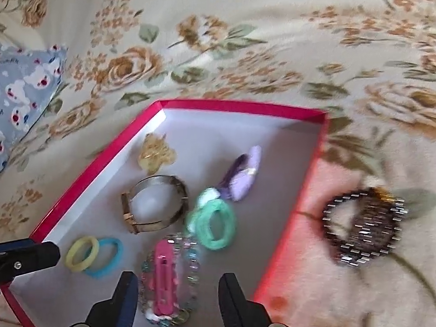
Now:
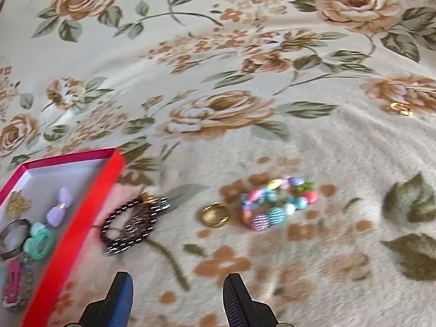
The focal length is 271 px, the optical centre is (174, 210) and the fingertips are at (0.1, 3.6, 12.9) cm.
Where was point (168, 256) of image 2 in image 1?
[424, 284]
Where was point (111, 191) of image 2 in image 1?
[316, 168]
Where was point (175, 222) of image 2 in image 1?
[420, 237]
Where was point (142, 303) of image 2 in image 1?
out of view
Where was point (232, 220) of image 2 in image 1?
out of view
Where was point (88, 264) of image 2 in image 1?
[310, 274]
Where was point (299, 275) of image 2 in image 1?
out of view
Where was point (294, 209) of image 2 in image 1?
out of view
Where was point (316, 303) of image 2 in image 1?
out of view
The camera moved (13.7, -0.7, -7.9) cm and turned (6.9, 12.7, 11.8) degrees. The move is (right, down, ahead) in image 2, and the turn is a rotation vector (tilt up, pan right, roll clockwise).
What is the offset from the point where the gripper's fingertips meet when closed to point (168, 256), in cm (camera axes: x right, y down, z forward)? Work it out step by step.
Same point in image 1: (424, 284)
Lens distortion: too large to triangulate
Depth ≈ 21.0 cm
Right of the camera = (x - centre x) · depth / focal length = (168 - 174) · 21.0 / 271 = -0.5 cm
Down from the camera = (y - centre y) · depth / focal length = (256 - 210) · 21.0 / 271 = 3.6 cm
Offset = (right, down, depth) - fingertips = (-0.5, 3.6, 21.0) - (0.1, 3.6, 12.9) = (-0.6, 0.0, 8.1) cm
Between the fingers? no
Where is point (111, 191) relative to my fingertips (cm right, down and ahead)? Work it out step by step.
Same point in image 1: (316, 168)
Lens distortion: too large to triangulate
Depth ≈ 30.8 cm
Right of the camera ≈ -7.3 cm
Down from the camera ≈ -2.1 cm
Offset = (right, down, depth) - fingertips = (-7.3, -2.1, 30.8) - (0.1, 3.6, 12.9) = (-7.4, -5.7, 17.9) cm
Between the fingers? no
